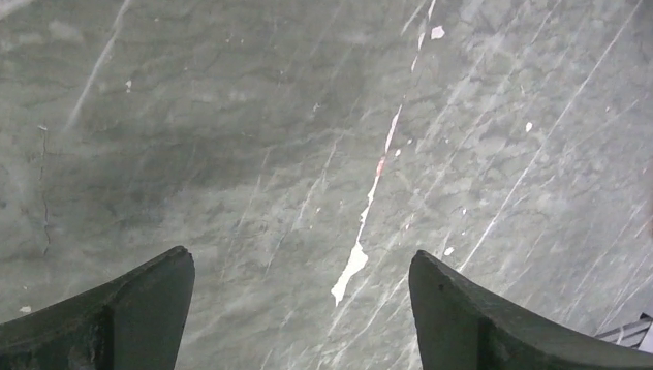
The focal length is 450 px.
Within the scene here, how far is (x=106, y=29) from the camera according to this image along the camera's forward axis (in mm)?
139

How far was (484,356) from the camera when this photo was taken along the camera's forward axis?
8.2 centimetres

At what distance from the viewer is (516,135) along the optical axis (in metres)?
0.29

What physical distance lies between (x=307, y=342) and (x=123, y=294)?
0.554ft

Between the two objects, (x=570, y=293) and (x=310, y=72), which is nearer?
(x=310, y=72)

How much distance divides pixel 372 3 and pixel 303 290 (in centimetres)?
14.2

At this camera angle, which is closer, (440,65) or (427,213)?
(440,65)

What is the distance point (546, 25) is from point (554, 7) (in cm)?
1.0

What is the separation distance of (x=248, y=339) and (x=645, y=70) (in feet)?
1.17

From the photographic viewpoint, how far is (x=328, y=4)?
179 mm

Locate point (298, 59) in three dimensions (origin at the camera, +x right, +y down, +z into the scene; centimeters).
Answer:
(-1.1, -5.0, 18.1)

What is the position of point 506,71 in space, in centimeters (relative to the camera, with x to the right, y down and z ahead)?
(10.2, -6.4, 25.7)

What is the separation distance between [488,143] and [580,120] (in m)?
0.10

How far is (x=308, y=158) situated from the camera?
0.661 feet

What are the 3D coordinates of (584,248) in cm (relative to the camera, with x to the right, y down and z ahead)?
(24.2, 6.0, 42.0)

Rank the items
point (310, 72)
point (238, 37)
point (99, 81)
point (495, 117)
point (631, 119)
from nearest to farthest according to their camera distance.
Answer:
1. point (99, 81)
2. point (238, 37)
3. point (310, 72)
4. point (495, 117)
5. point (631, 119)

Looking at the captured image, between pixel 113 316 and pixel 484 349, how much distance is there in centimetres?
7.3

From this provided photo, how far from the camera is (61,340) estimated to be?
72mm

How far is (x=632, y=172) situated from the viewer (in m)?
0.42

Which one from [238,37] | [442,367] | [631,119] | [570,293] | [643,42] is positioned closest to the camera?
[442,367]

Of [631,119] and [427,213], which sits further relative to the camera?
[631,119]

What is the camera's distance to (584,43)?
290 mm

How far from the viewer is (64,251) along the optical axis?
0.513ft
